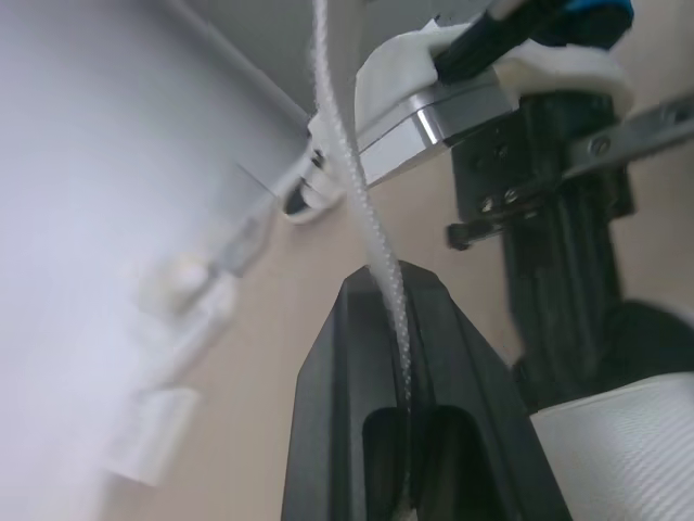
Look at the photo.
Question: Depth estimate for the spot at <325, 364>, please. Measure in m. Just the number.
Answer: 0.065

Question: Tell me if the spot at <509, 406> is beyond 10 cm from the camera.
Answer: no

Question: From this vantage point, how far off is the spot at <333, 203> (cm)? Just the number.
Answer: 51.0

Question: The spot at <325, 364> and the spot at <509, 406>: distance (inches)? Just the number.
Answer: 1.1

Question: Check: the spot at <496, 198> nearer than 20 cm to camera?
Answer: yes

